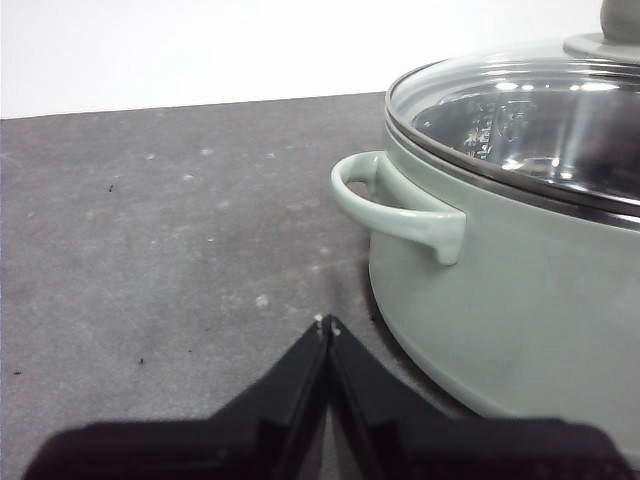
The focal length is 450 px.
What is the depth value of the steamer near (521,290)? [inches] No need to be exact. 7 in from the camera.
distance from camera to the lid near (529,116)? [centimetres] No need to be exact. That's 32 cm.
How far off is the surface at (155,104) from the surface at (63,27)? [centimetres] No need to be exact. Estimated: 15 cm.
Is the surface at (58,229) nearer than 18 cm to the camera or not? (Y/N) N
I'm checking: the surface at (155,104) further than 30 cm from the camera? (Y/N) Y
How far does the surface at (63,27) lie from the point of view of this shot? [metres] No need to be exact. Depth: 0.62 m.
